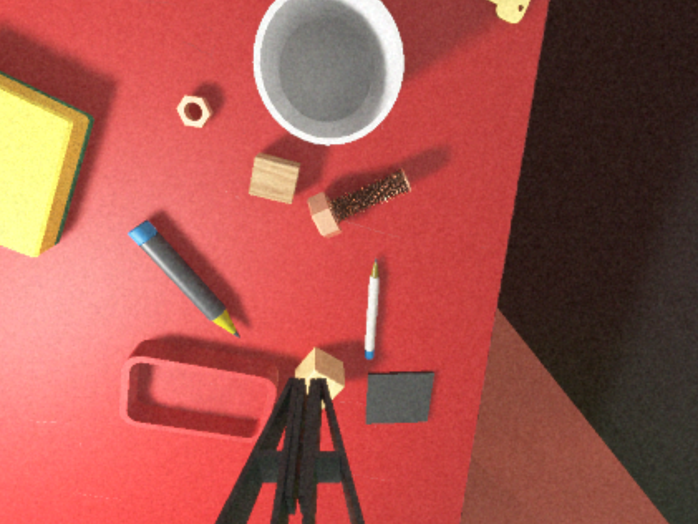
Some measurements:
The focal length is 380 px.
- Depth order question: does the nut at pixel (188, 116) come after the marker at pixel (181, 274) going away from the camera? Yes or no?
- no
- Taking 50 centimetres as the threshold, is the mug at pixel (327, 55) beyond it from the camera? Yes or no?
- no
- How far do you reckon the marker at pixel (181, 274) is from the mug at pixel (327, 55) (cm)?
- 19.8 centimetres
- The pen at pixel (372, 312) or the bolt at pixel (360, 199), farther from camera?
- the pen
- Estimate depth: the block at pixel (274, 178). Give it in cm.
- 27.3 centimetres
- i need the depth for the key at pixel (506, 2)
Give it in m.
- 0.250 metres
